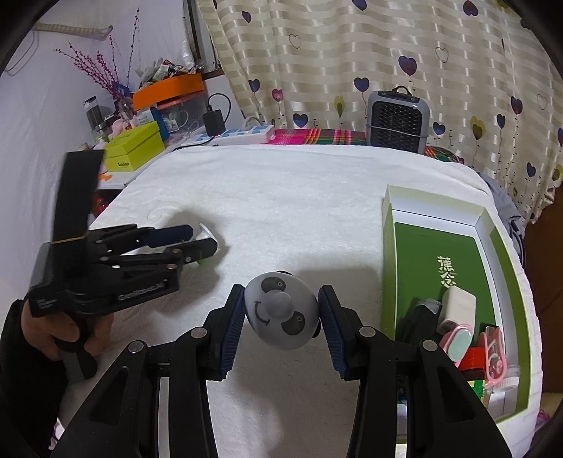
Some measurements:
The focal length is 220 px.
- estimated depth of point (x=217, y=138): 49.2 centimetres
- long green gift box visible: Yes
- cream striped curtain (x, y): (x=352, y=56)
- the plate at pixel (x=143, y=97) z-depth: Plate not found
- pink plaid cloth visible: Yes
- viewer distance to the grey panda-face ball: 9.9 centimetres
